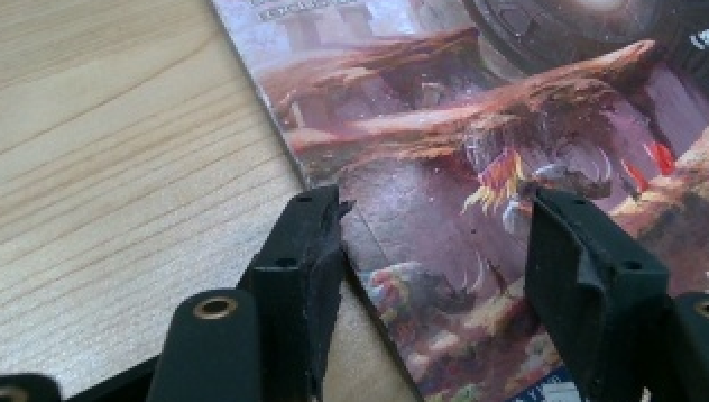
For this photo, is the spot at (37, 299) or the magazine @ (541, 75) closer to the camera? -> spot at (37, 299)
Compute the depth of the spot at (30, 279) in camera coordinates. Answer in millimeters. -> 105
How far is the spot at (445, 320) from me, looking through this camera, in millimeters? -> 89
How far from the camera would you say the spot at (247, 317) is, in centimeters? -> 6.5
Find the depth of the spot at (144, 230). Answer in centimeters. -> 11.3
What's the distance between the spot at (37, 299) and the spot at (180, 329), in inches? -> 2.3
